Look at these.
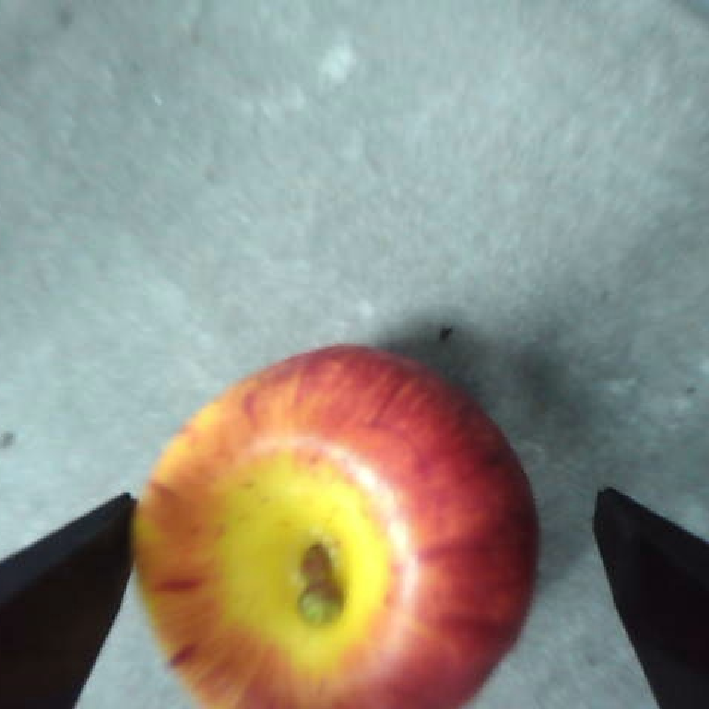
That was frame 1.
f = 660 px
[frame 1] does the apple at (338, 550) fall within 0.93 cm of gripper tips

nope

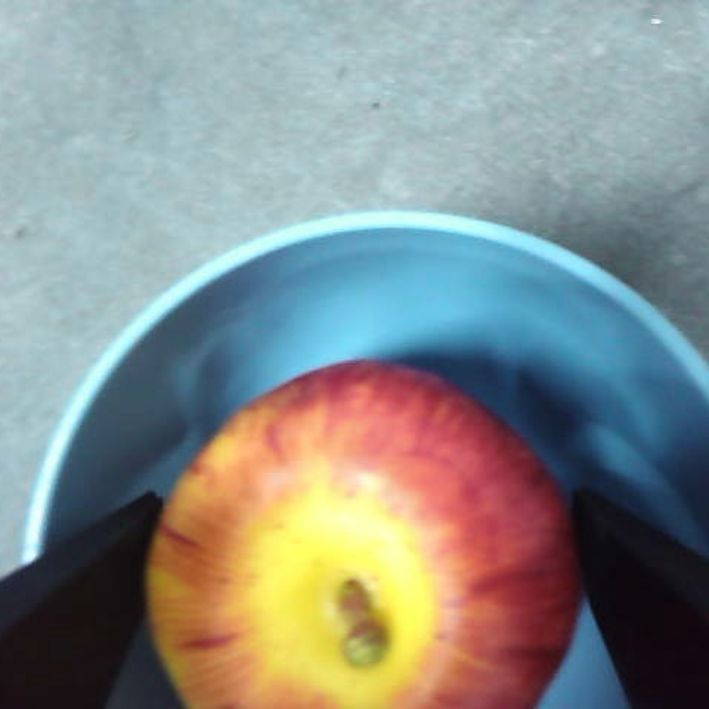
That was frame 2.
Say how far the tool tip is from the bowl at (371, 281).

about 4.4 cm

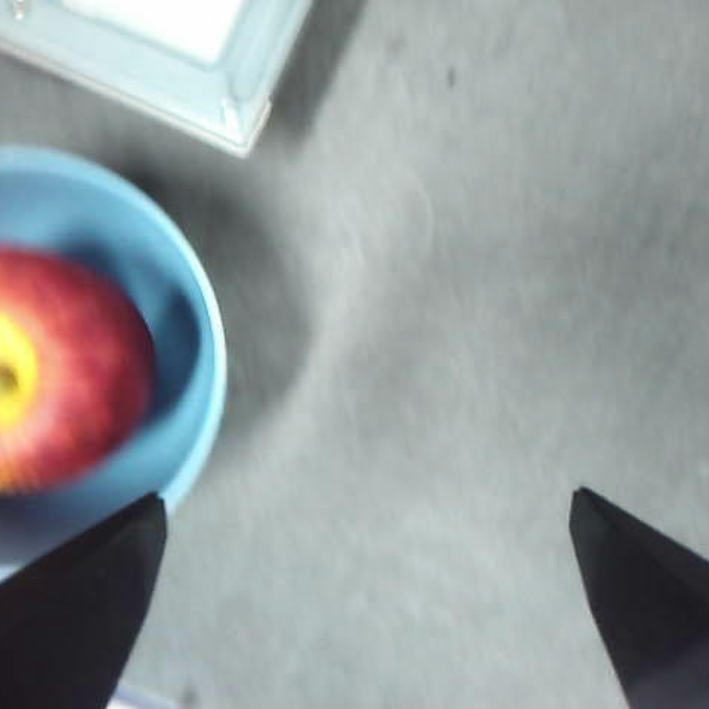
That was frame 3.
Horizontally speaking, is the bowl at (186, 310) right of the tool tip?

nope

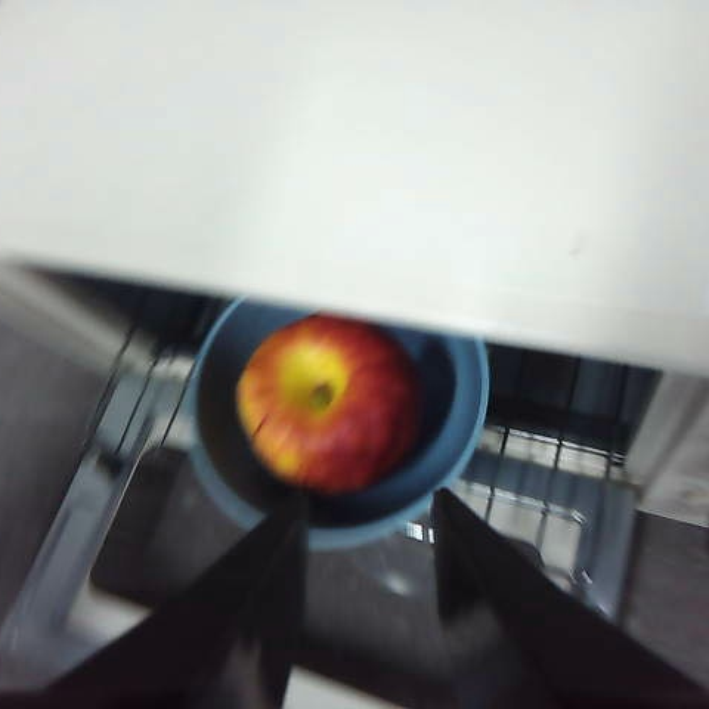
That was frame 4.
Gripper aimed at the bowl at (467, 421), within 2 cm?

nope

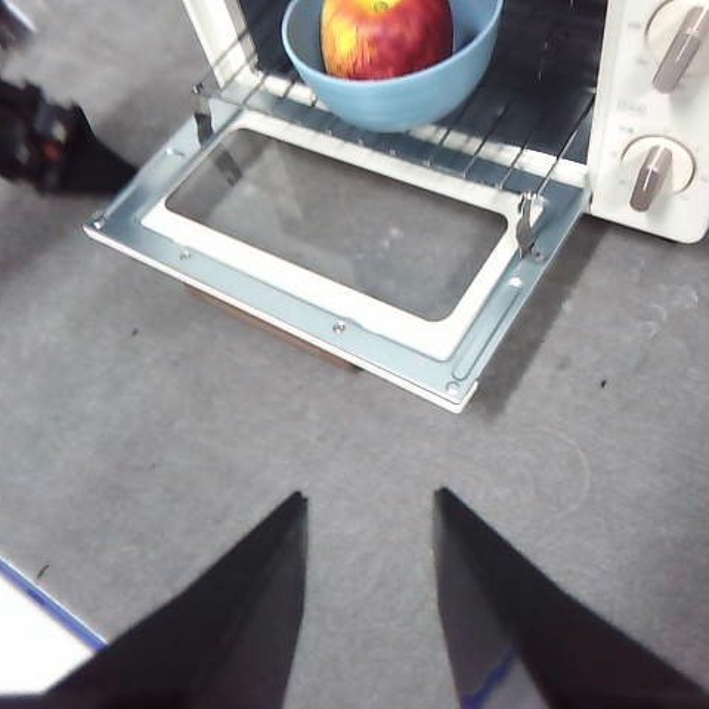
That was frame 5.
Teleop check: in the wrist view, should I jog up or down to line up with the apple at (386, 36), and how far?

up by 10.0 cm

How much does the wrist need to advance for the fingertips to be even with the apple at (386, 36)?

about 28.2 cm

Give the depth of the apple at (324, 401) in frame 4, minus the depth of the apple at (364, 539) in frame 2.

14.9 cm

